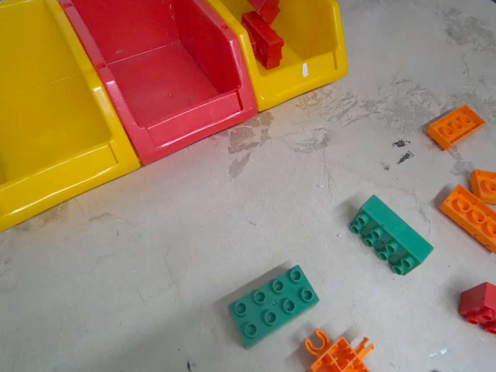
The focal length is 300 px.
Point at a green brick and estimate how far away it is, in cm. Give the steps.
Pixel: (270, 306)
Edge pixels: (237, 327), (310, 284)
Span in pixels = √((310 - 237)² + (327 - 284)²) = 85 px
Physical span ≈ 6.3 cm
Distance = focal length × physical span / span in pixels = 300 × 6.3 / 85 = 22.2 cm
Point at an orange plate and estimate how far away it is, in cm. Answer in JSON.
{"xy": [462, 123], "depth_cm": 34.1}
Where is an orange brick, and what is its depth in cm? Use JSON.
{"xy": [483, 223], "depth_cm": 28.5}
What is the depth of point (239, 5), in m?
0.39
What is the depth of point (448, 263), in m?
0.27
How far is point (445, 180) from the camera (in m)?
0.32
